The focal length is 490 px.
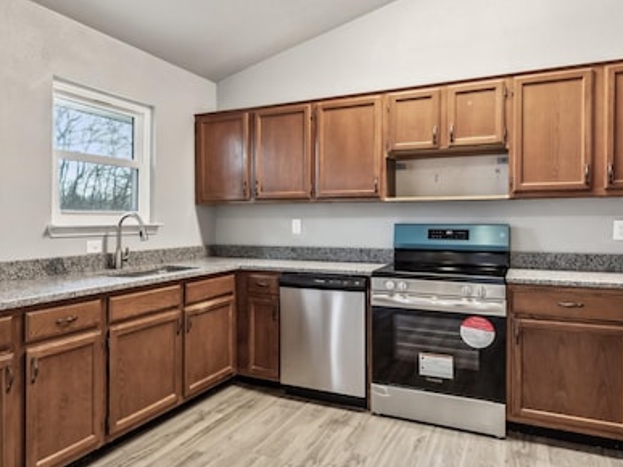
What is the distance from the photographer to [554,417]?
9.36 ft

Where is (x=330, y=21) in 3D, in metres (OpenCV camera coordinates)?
(0.14, -1.62, 3.72)

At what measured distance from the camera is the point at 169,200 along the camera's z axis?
12.4ft

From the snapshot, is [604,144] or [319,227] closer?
[604,144]

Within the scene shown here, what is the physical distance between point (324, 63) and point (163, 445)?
9.58 ft

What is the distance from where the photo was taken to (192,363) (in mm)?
3108

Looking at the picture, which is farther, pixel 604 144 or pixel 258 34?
pixel 258 34

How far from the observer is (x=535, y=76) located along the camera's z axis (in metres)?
3.07

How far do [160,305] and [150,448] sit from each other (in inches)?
29.6

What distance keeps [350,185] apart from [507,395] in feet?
5.32

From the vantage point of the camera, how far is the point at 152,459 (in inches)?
98.0

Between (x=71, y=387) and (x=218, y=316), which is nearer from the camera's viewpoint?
(x=71, y=387)

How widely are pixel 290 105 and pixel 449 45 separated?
120 cm

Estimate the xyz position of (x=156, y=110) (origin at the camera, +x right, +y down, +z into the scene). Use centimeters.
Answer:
(-118, -94, 361)

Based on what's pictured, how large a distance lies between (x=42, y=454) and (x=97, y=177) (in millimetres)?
1777

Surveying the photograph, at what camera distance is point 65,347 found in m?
2.18

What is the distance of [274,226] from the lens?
163 inches

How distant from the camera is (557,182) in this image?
3.06m

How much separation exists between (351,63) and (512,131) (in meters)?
1.33

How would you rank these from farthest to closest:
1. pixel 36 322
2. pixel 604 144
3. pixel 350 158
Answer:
1. pixel 350 158
2. pixel 604 144
3. pixel 36 322

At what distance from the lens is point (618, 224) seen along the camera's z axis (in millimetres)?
3206

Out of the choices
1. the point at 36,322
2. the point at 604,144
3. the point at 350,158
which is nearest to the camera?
the point at 36,322

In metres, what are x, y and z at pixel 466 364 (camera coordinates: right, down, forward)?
(0.87, 0.75, 2.97)
